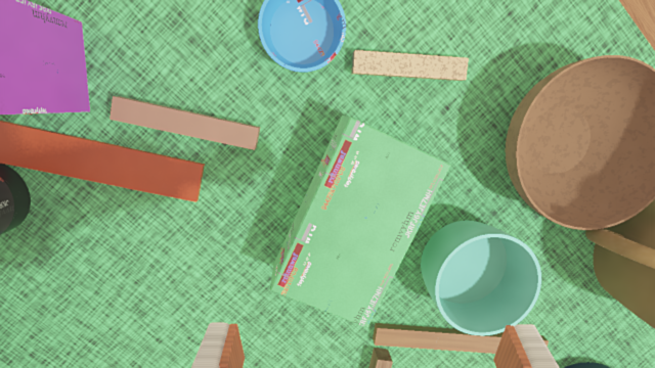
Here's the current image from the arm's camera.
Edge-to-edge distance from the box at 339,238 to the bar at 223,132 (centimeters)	4.2 centimeters
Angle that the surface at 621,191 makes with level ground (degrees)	63 deg
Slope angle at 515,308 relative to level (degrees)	89 deg
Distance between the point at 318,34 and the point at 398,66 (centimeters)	5.3 centimeters
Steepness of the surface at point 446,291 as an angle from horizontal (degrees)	0 deg
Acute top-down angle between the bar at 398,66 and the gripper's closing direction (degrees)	4 deg
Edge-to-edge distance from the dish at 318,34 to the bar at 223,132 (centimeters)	3.9 centimeters
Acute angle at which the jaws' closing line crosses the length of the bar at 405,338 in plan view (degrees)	8 deg
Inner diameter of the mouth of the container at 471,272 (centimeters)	6.4 centimeters
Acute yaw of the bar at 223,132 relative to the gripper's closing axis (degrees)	13 deg
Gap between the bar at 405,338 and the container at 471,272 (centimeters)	2.1 centimeters
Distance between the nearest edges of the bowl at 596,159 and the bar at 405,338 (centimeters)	9.8 centimeters
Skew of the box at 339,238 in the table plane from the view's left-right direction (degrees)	65 deg
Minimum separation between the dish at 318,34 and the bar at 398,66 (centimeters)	1.0 centimeters
